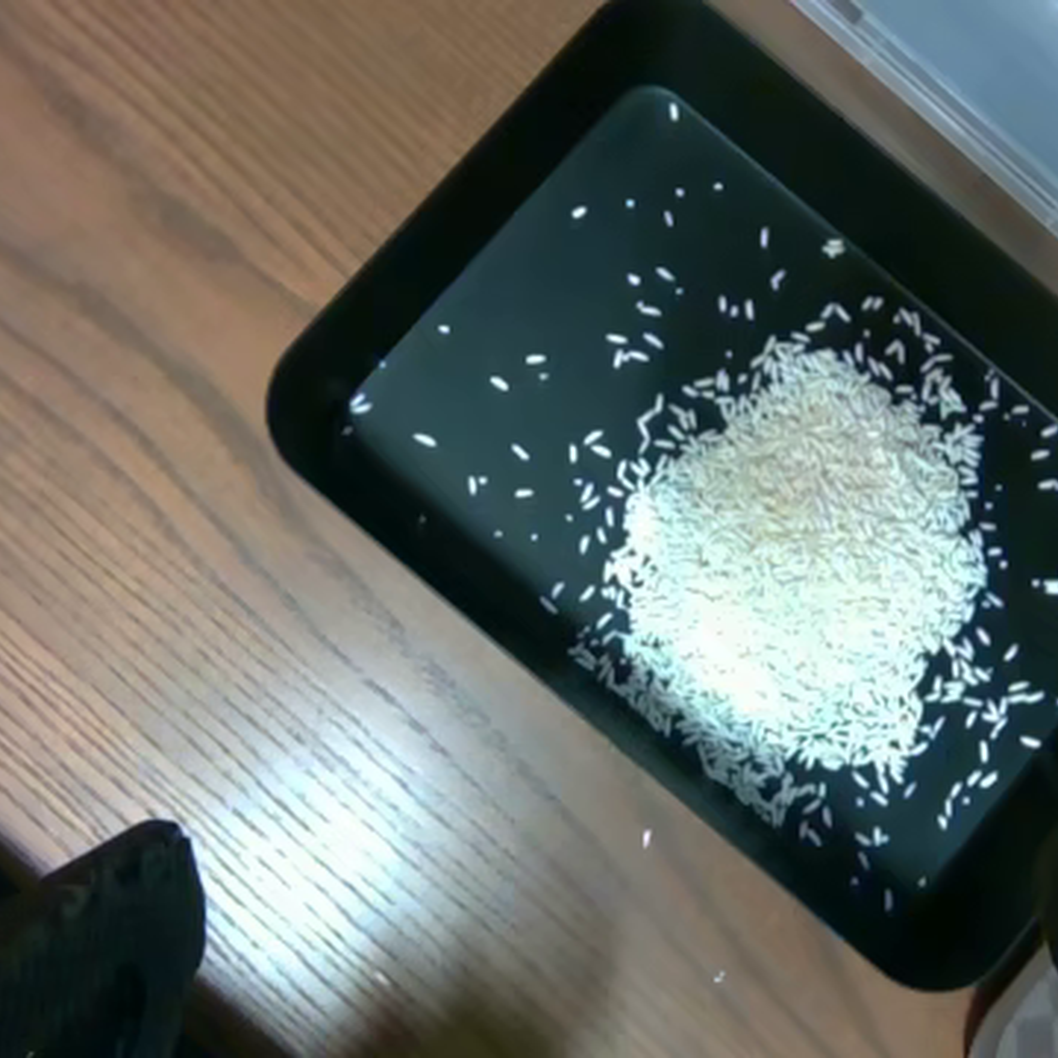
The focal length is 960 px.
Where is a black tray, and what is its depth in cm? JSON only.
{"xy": [495, 283], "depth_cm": 31.4}
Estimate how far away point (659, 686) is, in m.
0.308
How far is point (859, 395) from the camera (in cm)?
31.7
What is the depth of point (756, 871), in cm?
30.8
